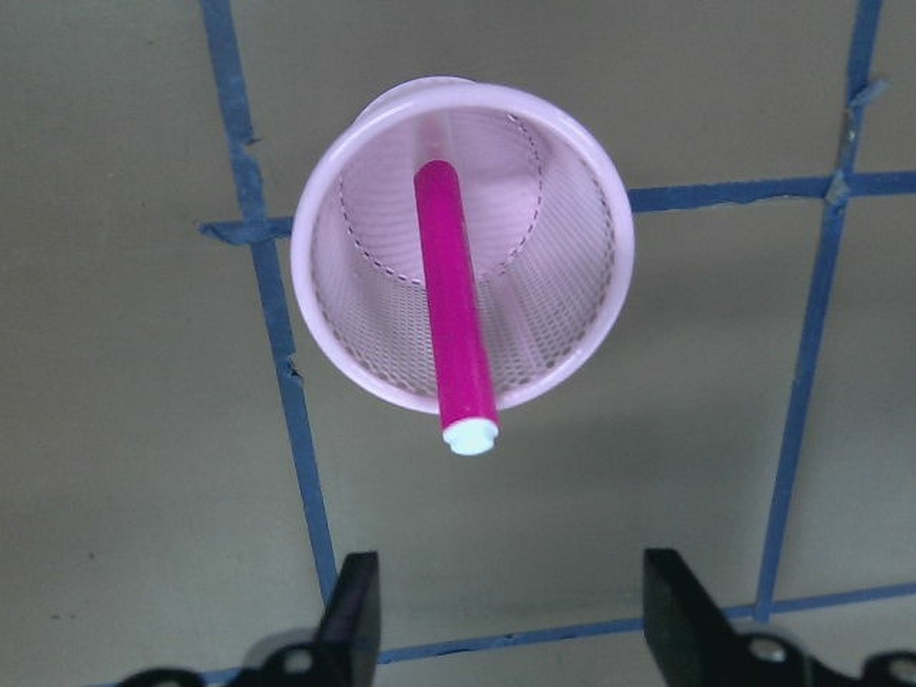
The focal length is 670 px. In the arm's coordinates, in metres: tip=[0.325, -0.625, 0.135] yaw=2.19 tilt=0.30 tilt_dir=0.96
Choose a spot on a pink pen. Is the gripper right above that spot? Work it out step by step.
Pink pen: at (468, 415)
Spot straight below the gripper: (453, 349)
Error right in the picture ≈ -0.007 m, ignoring height (the point only appears right of the landing spot because of the viewpoint)
Error up in the picture ≈ 0.030 m, ignoring height (the point only appears below the landing spot because of the viewpoint)
Picture right, in the arm's axes = (cos(yaw), sin(yaw)) = (cos(2.19), sin(2.19)) = (-0.580, 0.814)
Picture up, in the arm's axes = (-sin(yaw), cos(yaw)) = (-0.814, -0.580)
Move = error right × picture right + error up × picture up = -0.007 × (-0.580, 0.814) + 0.030 × (-0.814, -0.580) = (-0.020, -0.023) m
Goal = tip + move = (0.325, -0.625) + (-0.020, -0.023) = (0.305, -0.648) m
Distance to move = √((-0.020)² + (-0.023)²) = 0.030 m
Lined up (within 0.02 m)? 0.030 ≥ 0.02, so no
